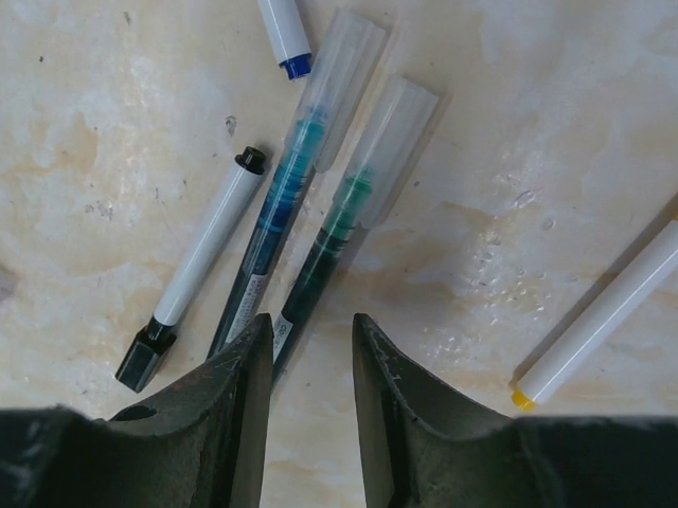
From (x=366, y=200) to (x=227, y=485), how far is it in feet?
0.297

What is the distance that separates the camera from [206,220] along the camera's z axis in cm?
14.9

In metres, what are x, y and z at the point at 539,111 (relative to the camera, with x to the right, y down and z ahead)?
(0.055, -0.039, 0.127)

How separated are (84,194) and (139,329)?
0.182ft

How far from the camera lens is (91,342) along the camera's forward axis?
0.184 m

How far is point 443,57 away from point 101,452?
0.124m

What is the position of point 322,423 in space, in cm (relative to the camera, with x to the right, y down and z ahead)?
(-0.7, 6.6, 17.8)

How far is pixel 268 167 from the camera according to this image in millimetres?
146

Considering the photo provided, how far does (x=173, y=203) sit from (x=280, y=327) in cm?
5.6

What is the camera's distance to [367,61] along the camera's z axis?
0.129 m

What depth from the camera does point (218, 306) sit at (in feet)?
0.547

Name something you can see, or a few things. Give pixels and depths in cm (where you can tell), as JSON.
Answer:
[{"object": "clear cap", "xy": [390, 143]}, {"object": "black cap", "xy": [145, 358], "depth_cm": 16.5}]

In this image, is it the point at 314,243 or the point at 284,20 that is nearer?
the point at 284,20

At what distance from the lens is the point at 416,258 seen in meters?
0.148

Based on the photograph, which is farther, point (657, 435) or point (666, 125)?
point (666, 125)

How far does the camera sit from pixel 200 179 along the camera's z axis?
0.151 m

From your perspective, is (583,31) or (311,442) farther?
(311,442)

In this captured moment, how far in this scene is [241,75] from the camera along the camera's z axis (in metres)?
0.137
